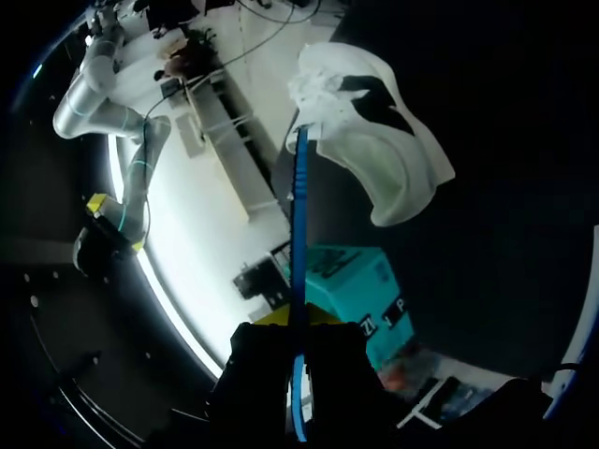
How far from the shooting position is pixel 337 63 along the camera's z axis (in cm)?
18.0

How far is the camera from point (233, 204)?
9.800ft

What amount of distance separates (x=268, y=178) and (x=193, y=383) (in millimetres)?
3768

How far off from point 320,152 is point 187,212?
3.144 metres

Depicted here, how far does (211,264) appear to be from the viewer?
2.802m

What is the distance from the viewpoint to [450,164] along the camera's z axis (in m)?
0.177

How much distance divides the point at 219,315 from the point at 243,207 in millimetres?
1765

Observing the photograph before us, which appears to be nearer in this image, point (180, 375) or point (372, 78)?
point (372, 78)

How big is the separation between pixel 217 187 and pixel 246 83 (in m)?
1.686

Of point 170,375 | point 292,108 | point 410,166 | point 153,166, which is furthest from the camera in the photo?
point 170,375

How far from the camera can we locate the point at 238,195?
100.02 inches

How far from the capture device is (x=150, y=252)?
254.9 cm

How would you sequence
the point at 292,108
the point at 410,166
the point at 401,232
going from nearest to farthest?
the point at 410,166 → the point at 401,232 → the point at 292,108

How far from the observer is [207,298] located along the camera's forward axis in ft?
8.971

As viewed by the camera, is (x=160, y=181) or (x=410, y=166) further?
(x=160, y=181)

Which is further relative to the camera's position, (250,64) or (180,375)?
(180,375)

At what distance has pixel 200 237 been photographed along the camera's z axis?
2802 millimetres

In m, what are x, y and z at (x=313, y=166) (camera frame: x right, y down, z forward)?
(0.032, -0.159, 0.483)

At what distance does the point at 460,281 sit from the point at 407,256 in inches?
4.82

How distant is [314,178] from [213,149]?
8.395 ft

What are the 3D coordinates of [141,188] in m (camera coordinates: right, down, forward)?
(-0.467, -0.121, 0.435)

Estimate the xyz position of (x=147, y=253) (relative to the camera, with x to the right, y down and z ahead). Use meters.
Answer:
(-2.523, 0.402, 2.532)

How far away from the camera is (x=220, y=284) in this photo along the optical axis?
2.808 metres
